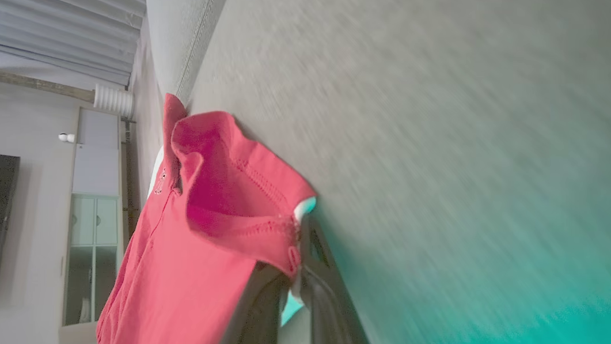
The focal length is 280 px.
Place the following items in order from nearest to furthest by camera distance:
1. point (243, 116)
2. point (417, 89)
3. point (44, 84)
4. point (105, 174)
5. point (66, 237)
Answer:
1. point (417, 89)
2. point (243, 116)
3. point (66, 237)
4. point (105, 174)
5. point (44, 84)

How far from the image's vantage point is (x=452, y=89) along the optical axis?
77 mm

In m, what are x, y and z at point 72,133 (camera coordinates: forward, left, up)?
(2.757, 2.347, 0.396)

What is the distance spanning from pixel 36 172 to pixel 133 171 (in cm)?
76.7

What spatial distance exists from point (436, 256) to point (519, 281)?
0.018 metres

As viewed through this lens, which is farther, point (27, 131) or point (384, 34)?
point (27, 131)

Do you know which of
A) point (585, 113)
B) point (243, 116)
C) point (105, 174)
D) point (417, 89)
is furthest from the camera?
point (105, 174)

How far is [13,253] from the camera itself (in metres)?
1.845

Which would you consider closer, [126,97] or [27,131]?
[27,131]

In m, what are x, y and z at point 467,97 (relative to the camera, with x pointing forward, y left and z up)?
(0.074, -0.040, 0.018)

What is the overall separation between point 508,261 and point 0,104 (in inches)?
152.68

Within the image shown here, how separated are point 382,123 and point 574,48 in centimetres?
4.5

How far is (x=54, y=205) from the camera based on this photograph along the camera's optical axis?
2.232 meters

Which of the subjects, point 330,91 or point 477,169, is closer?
point 477,169

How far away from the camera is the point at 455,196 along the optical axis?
0.238ft

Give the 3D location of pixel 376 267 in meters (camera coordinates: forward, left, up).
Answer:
(0.086, -0.022, -0.029)

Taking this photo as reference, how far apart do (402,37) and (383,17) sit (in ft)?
0.040

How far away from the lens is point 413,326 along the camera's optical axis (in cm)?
7.5

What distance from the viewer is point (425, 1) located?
0.284 ft

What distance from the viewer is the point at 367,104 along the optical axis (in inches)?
3.80

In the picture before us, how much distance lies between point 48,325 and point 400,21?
2624mm

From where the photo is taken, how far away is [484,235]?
66 millimetres

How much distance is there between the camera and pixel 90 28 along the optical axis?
316.8cm
